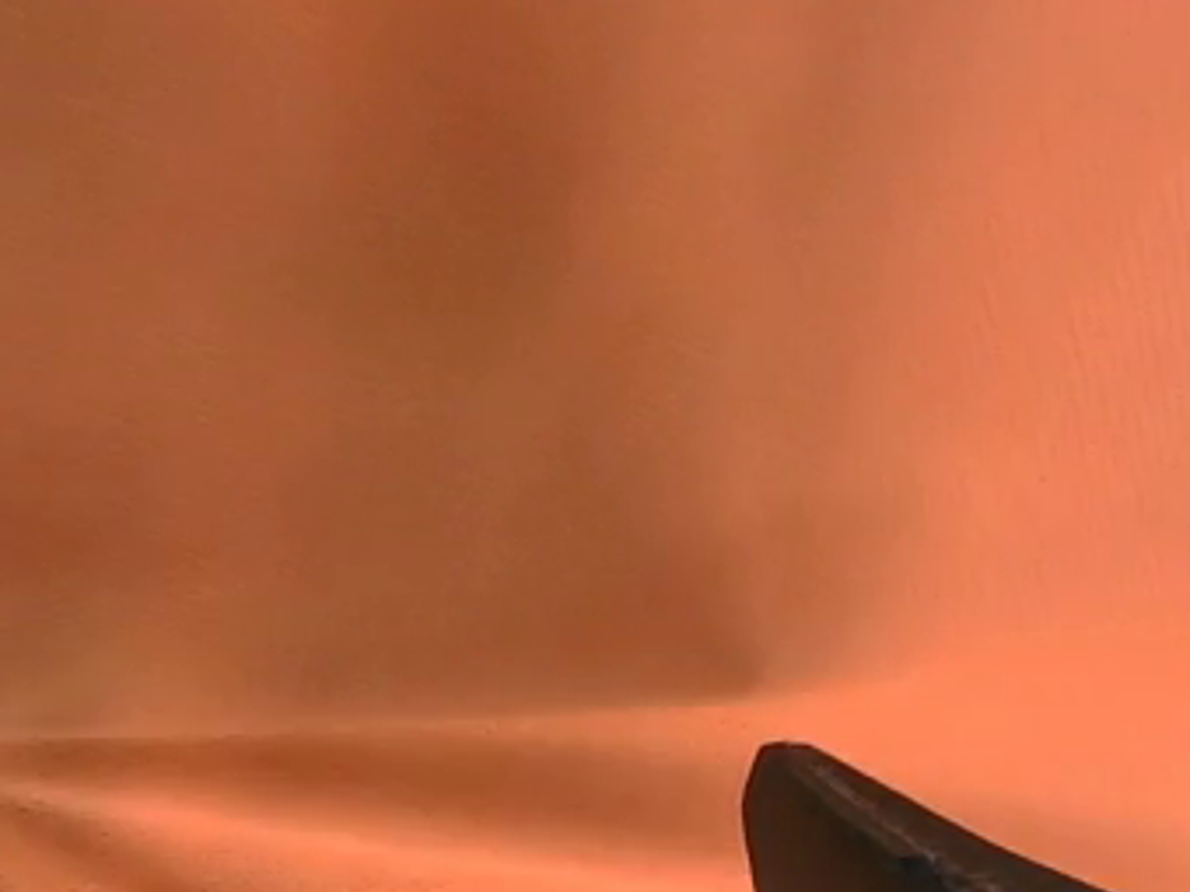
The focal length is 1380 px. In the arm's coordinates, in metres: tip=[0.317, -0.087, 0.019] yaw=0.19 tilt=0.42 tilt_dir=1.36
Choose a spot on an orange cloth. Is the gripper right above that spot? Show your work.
Orange cloth: pixel (376, 313)
Spot straight below the gripper: (350, 732)
Error right in the image ~ 0.003 m
Error up in the image ~ 0.048 m
Image right, in the arm's axes = (cos(yaw), sin(yaw)) = (cos(0.19), sin(0.19)) = (0.982, 0.189)
Image up, in the arm's axes = (-sin(yaw), cos(yaw)) = (-0.189, 0.982)
Move = error right * image right + error up * image up = 0.003 * (0.982, 0.189) + 0.048 * (-0.189, 0.982) = (-0.006, 0.048) m
New position = tip + move = (0.317, -0.087) + (-0.006, 0.048) = (0.311, -0.039) m
Length of the move = sqrt((-0.006)**2 + 0.048**2) = 0.048 m
Lined up (within 0.02 m)? 0.048 >= 0.02, so no
